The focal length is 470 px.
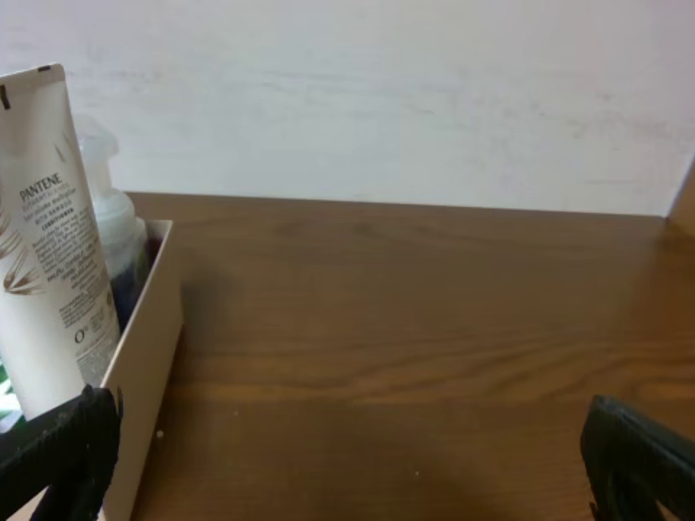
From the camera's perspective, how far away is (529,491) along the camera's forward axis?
278 mm

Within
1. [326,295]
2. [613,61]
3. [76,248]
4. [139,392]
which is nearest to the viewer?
[76,248]

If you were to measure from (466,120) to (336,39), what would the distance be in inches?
7.44

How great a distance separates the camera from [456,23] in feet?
1.75

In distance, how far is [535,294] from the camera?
46.8cm

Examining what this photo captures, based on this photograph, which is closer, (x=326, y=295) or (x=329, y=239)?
(x=326, y=295)

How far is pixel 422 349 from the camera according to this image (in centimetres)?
38.0

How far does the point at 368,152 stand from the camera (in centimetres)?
60.0

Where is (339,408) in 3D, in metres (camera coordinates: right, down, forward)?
(-0.005, 0.101, 0.320)

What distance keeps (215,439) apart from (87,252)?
14.5 cm

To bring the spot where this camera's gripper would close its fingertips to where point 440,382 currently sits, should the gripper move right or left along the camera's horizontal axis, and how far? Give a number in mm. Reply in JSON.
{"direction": "right", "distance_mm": 69}

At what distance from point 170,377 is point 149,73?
1.214 feet

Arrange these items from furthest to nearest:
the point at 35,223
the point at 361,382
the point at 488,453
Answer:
the point at 361,382
the point at 488,453
the point at 35,223

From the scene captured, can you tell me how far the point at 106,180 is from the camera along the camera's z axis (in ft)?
0.88

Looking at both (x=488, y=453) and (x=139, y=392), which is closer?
(x=139, y=392)

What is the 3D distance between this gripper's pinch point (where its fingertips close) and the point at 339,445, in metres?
0.22

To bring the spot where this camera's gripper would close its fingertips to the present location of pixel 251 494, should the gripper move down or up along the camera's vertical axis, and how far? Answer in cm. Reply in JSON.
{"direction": "down", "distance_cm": 9.6}

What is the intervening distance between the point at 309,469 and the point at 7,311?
0.590 feet

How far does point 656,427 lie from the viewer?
3.05 inches

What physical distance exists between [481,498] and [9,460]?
10.42 inches

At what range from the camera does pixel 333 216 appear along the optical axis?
58.2 centimetres

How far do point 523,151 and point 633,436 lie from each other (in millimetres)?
594

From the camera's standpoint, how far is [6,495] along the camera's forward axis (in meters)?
0.07

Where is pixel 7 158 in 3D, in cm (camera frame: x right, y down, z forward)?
(-12.2, -3.7, 16.8)

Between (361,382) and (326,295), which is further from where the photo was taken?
(326,295)

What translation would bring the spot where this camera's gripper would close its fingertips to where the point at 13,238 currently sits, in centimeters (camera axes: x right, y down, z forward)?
(-12.1, -4.3, 7.4)

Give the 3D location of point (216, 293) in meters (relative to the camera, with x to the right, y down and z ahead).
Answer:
(-0.118, 0.029, 0.423)
